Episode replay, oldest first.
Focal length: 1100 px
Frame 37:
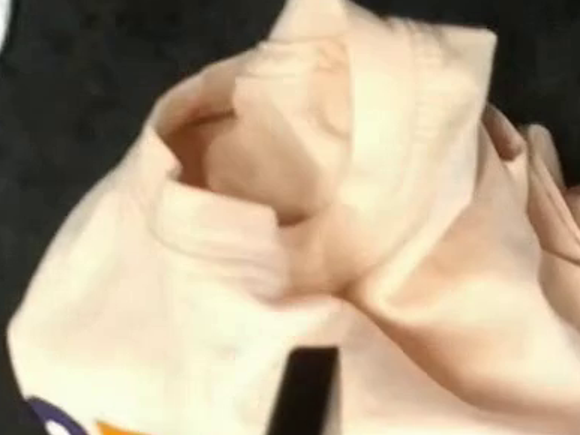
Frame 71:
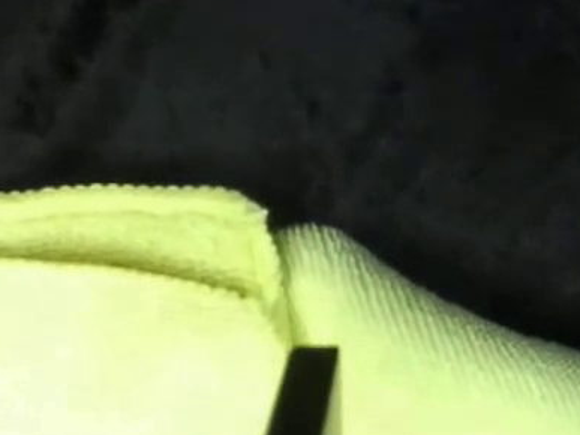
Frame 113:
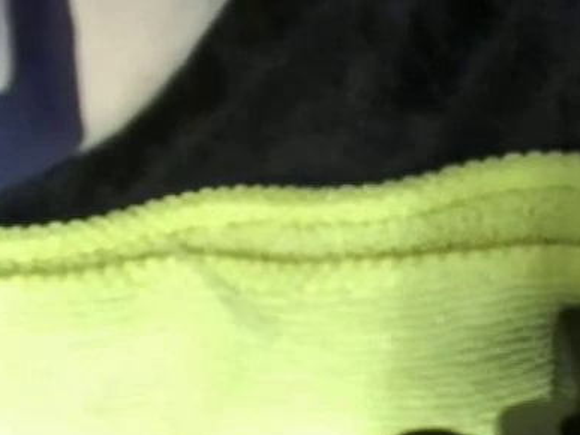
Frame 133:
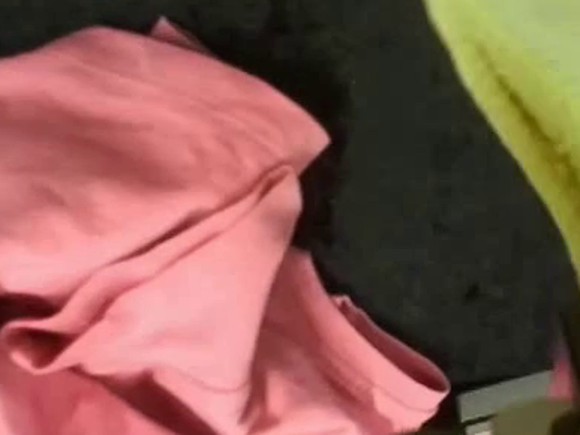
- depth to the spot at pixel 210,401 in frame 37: 29.0 centimetres.
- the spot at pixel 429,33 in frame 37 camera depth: 28.5 centimetres.
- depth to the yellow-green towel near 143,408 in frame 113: 18.3 centimetres.
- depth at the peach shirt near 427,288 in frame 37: 29.3 centimetres.
